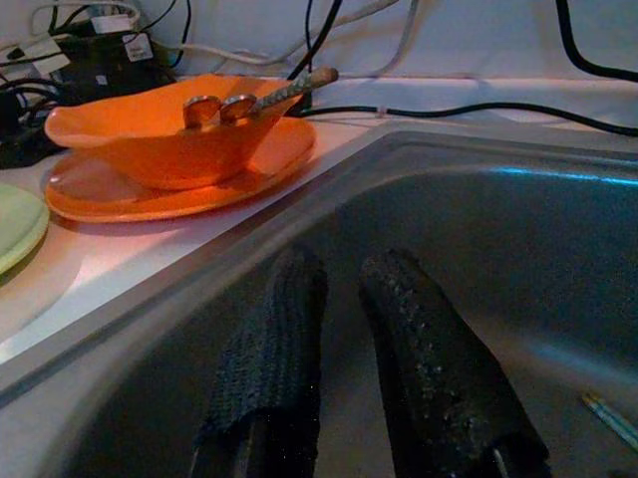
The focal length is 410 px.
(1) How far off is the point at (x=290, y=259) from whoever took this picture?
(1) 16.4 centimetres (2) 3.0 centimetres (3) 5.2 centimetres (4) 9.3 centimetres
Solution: 4
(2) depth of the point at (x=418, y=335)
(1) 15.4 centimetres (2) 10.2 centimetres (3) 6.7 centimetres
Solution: 3
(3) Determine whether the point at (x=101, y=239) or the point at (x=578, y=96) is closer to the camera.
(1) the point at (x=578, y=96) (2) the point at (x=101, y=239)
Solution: 2
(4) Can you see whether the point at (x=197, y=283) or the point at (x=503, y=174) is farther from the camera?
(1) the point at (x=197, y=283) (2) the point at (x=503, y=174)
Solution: 2
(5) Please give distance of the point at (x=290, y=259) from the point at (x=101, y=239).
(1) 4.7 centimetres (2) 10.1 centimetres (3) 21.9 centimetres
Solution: 3
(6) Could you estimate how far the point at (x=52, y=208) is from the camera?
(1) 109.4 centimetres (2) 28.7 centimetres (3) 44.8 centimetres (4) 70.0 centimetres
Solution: 2
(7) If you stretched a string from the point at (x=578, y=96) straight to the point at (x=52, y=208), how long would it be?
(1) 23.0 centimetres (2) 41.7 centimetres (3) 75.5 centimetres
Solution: 2
